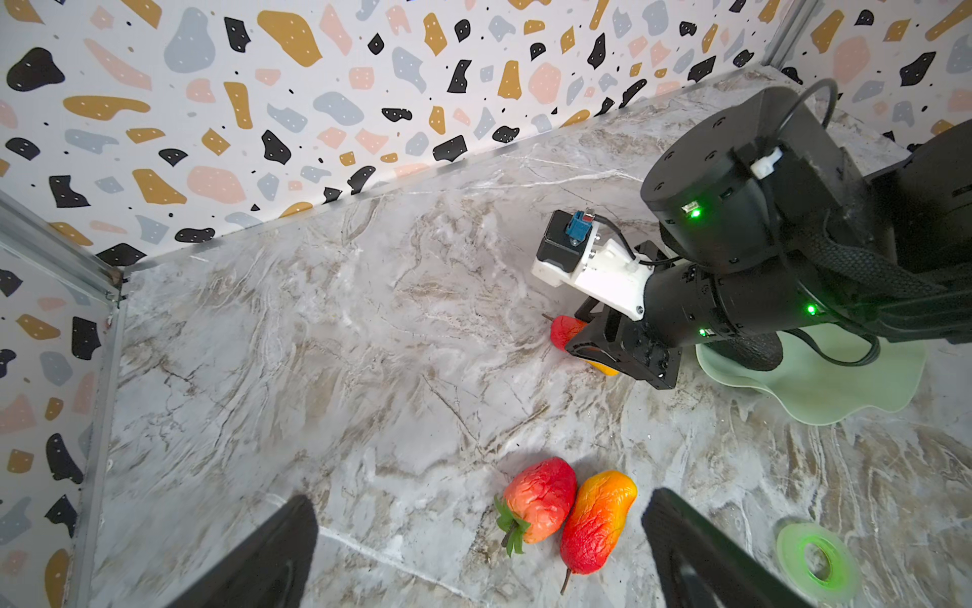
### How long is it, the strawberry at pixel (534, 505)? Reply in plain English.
Around 76 millimeters, longest side.

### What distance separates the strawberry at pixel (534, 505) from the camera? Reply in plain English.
Roughly 270 millimeters.

